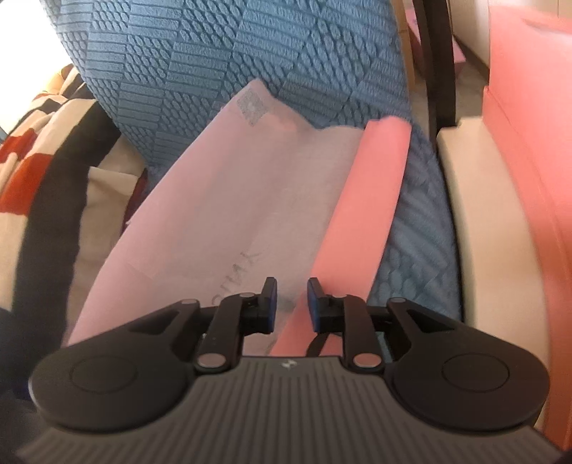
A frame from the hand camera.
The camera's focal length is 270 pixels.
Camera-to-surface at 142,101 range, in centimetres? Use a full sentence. The depth at the surface at 142,101 is 24.2 centimetres.
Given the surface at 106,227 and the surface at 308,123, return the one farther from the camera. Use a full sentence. Of the pair the surface at 106,227 and the surface at 308,123, the one farther out is the surface at 106,227.
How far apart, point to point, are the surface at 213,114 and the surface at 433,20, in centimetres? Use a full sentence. As the crow flies, the surface at 213,114 to the surface at 433,20 is 22.9 centimetres.
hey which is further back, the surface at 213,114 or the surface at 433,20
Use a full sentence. Of the surface at 213,114 and the surface at 433,20, the one with the larger depth is the surface at 213,114.
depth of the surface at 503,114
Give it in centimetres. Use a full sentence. Measured from the camera, the surface at 503,114 is 15.1 centimetres away.
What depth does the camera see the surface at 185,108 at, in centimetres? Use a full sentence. In this image, the depth of the surface at 185,108 is roughly 24.9 centimetres.
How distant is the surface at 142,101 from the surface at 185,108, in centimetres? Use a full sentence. The distance from the surface at 185,108 to the surface at 142,101 is 5.8 centimetres.
